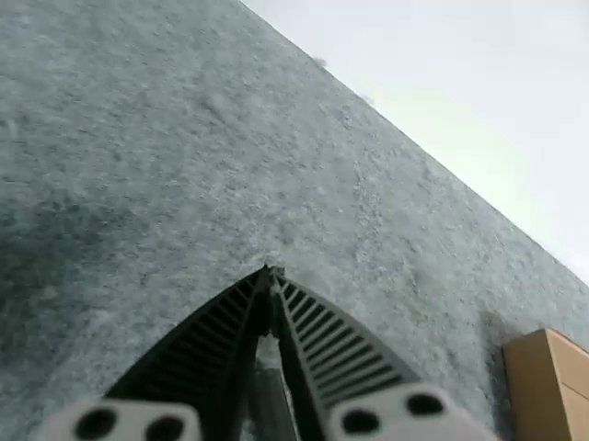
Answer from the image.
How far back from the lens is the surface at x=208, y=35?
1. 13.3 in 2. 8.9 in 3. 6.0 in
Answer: 1.
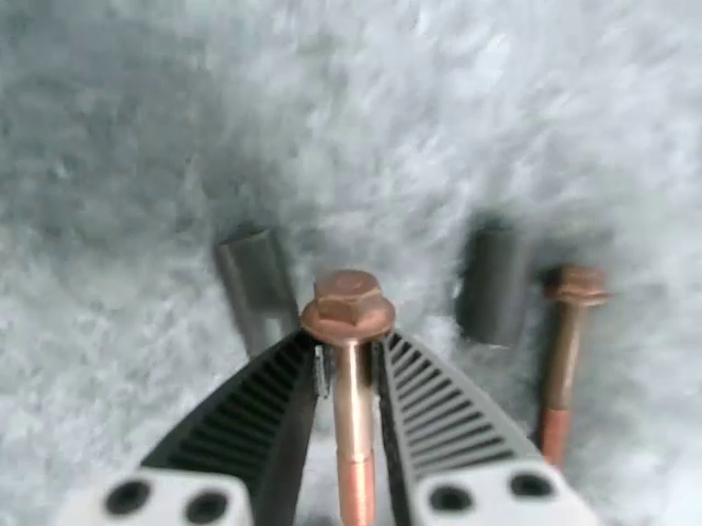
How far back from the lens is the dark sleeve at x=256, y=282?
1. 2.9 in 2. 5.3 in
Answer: 2.
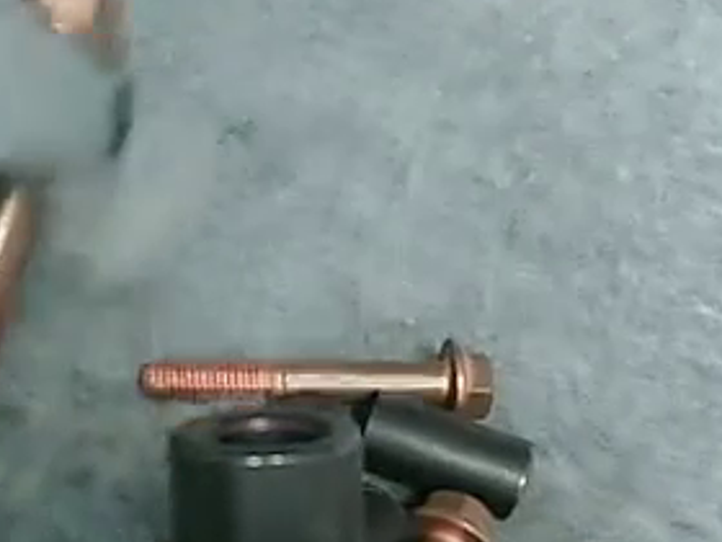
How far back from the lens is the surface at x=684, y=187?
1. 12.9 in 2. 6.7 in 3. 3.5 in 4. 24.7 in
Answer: 1.
